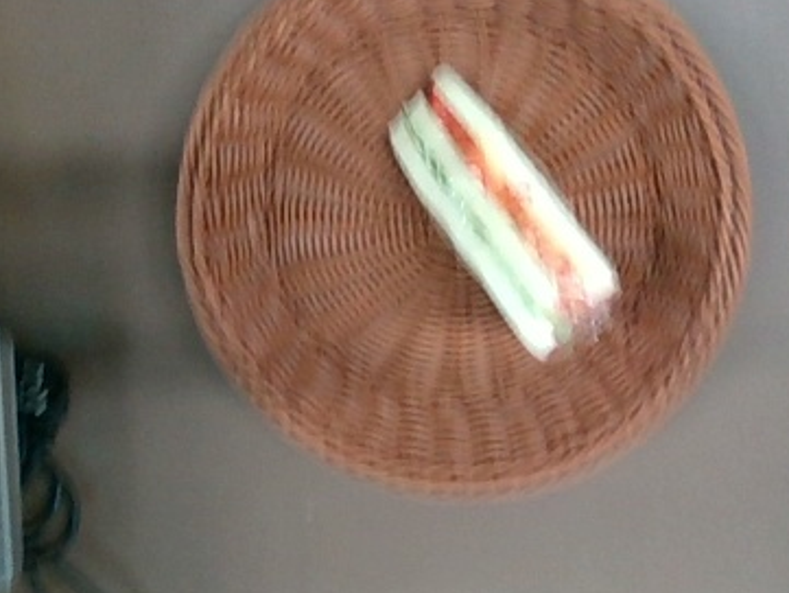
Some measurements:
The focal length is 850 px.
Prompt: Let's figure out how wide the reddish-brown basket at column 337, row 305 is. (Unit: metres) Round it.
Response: about 0.29 metres

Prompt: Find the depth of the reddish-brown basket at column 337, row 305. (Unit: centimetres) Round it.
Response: about 49 centimetres

